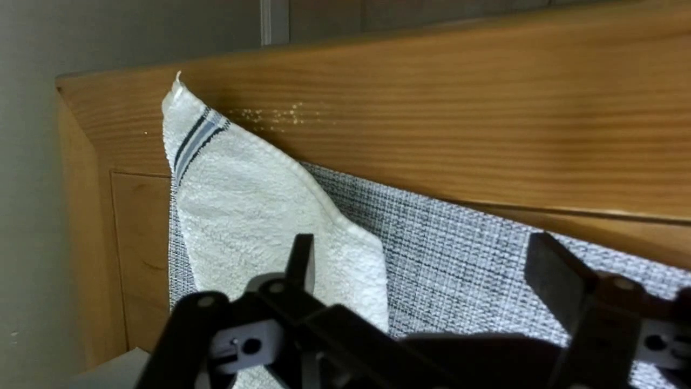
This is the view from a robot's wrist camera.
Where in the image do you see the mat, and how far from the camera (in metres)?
(464, 270), 0.193 m

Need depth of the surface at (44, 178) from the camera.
0.594 m

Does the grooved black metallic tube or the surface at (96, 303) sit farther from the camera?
grooved black metallic tube not found

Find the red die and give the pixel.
not visible

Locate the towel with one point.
(249, 206)

